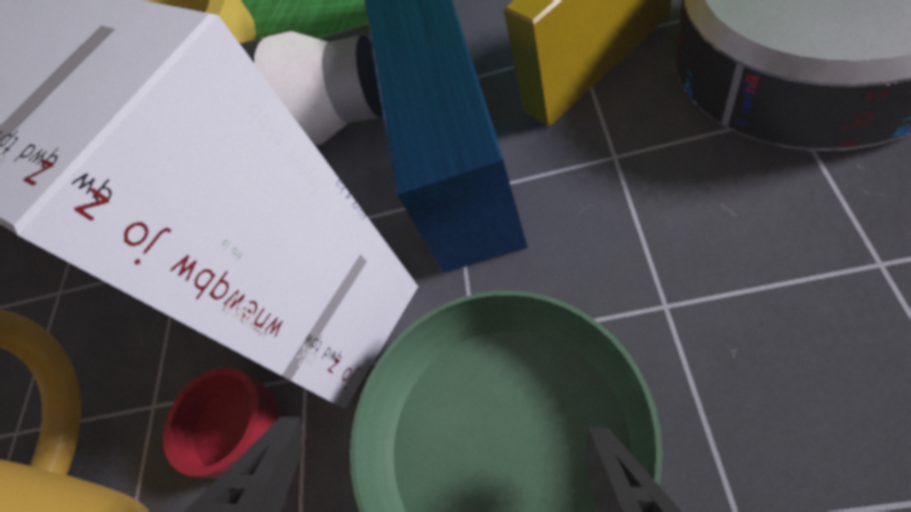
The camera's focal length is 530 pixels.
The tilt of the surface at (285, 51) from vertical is 65 degrees.
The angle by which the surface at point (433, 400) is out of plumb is 90 degrees.
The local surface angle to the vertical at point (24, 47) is 90 degrees.
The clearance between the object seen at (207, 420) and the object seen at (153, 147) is 0.6 cm.
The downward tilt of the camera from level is 58 degrees.
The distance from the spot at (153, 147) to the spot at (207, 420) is 11.4 cm.
